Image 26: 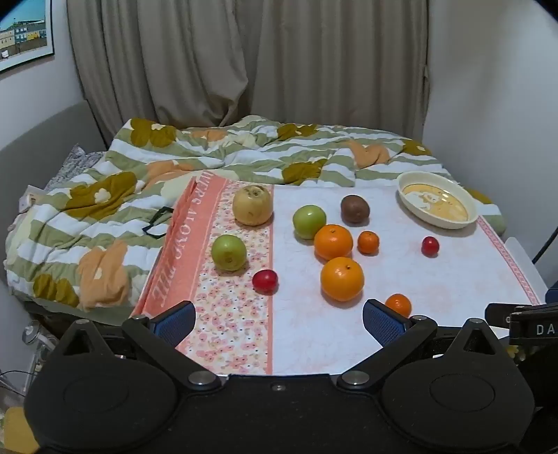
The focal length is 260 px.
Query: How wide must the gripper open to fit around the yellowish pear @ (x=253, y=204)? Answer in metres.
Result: 0.07 m
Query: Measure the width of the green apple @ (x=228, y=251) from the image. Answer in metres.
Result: 0.05 m
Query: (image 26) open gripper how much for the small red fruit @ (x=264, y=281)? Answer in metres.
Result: 0.03 m
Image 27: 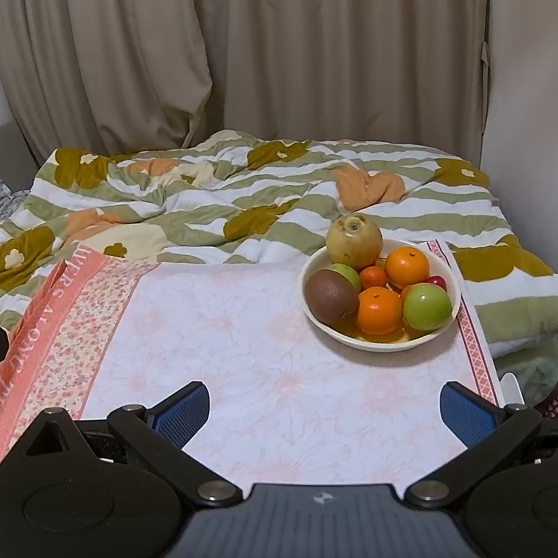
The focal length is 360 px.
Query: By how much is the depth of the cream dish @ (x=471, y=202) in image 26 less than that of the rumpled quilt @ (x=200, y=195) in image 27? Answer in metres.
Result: 0.53 m
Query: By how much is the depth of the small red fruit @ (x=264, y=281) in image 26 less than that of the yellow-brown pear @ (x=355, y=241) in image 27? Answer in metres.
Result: 0.09 m
